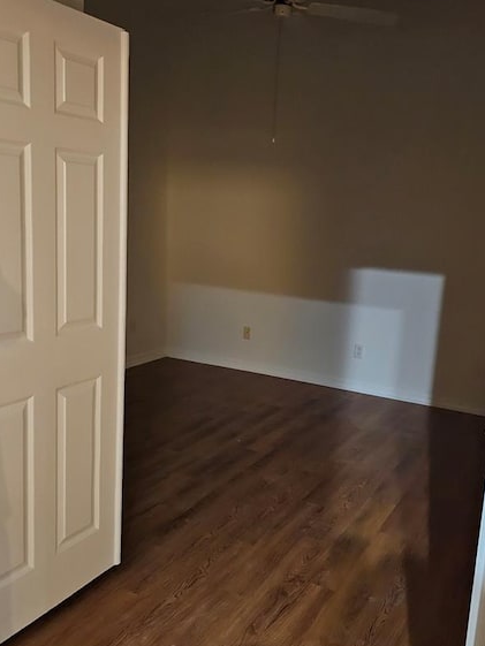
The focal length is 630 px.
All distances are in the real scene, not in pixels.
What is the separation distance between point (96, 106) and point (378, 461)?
107 inches

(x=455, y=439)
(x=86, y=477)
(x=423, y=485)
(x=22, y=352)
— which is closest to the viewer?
(x=22, y=352)

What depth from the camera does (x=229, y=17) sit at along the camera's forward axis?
5406 millimetres

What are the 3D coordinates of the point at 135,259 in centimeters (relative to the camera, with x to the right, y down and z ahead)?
(-95, -56, 565)

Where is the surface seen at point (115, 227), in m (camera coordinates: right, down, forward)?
(-0.46, -0.34, 2.29)

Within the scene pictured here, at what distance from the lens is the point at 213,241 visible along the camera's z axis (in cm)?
588

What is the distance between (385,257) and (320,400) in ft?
4.20

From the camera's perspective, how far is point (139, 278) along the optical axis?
5.75m

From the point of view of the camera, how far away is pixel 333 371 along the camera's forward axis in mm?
5463

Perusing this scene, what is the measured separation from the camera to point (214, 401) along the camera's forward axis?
490 cm

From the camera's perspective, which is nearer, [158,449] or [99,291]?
[99,291]

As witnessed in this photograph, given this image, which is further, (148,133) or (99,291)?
(148,133)

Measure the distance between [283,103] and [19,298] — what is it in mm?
4000

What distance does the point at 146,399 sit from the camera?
15.9 feet

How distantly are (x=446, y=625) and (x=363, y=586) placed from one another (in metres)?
0.36

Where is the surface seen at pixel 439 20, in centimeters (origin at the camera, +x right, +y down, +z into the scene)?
(146, -223, 466)

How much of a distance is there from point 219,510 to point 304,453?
3.17 ft

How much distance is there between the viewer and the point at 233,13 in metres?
4.10

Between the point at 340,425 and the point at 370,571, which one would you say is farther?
the point at 340,425

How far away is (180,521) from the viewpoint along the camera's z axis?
9.83 ft

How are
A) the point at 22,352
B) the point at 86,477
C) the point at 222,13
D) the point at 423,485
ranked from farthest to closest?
the point at 222,13
the point at 423,485
the point at 86,477
the point at 22,352

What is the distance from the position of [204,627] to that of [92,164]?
1.68 metres

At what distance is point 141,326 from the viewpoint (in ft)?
19.2
